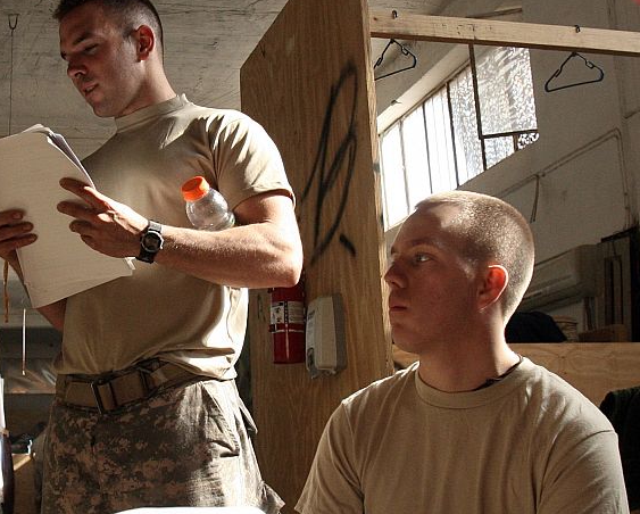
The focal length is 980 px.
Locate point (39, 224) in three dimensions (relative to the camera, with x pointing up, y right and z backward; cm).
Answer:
(7, -60, -214)

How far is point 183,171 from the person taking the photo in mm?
2236

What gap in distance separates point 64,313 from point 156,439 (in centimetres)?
43

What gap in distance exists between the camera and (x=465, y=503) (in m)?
1.69

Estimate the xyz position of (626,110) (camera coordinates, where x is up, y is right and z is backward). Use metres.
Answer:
(0.82, 1.73, -5.44)

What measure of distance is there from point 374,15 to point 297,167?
809 mm

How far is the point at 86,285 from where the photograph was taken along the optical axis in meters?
2.14

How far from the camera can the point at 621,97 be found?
216 inches

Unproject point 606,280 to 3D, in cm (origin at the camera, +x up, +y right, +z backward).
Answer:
(-13, 160, -542)

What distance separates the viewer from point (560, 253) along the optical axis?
607 centimetres

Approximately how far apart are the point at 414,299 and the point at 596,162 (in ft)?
13.4

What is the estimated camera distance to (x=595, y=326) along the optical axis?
18.2 ft

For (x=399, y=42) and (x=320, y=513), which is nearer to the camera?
(x=320, y=513)

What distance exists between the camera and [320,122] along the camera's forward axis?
3.77 metres

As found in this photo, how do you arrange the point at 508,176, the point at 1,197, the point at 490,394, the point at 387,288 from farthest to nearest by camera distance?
the point at 508,176 → the point at 387,288 → the point at 1,197 → the point at 490,394

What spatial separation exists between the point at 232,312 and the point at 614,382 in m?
1.75

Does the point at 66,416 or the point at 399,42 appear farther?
the point at 399,42

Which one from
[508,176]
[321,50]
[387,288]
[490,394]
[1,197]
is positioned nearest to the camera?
[490,394]

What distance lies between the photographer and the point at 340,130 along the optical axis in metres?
3.57

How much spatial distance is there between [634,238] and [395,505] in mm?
3972

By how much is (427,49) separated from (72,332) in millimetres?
6017

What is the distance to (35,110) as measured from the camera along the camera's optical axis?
8.81m

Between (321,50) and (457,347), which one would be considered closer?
(457,347)
